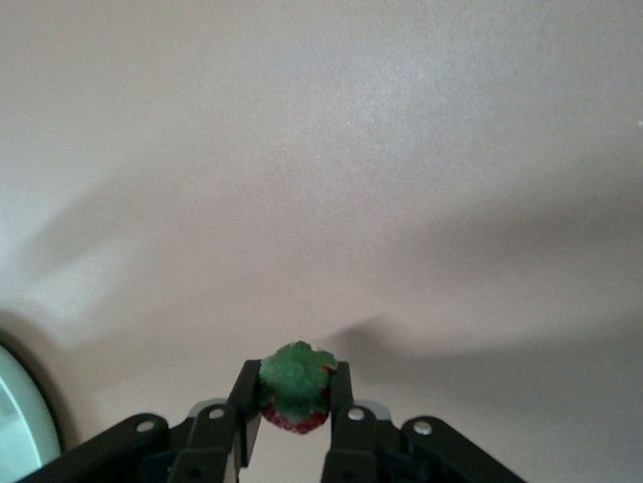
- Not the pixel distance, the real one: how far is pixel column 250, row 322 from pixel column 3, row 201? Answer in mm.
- Roughly 237 millimetres.
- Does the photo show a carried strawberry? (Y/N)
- Y.
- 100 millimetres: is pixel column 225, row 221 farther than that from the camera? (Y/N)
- Y.
